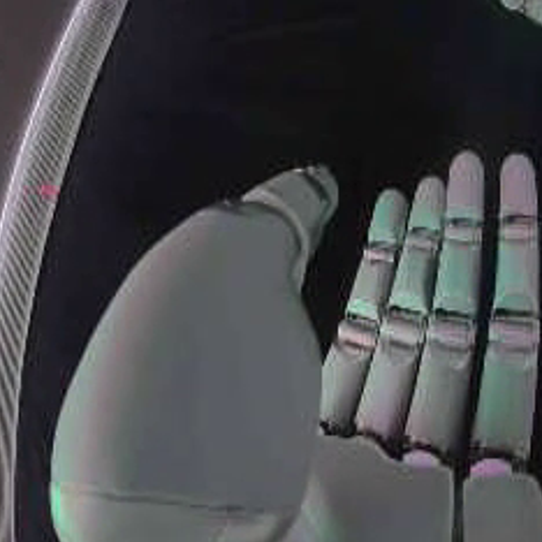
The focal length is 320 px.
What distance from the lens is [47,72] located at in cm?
96.6

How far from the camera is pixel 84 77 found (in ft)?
3.356

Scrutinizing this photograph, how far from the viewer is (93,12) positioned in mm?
1025

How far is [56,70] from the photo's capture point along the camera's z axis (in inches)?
38.05

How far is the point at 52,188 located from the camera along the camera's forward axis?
98.0cm

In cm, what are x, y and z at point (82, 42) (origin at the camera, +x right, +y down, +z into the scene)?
(-77.6, -72.7, 100.8)

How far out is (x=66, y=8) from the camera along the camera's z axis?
3.138 ft

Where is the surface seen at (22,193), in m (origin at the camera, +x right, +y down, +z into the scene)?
(-0.908, -0.213, 0.920)

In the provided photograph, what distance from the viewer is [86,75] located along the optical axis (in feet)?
3.369

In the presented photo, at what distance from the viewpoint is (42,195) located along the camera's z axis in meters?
0.963

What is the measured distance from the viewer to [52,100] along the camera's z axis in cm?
96.0
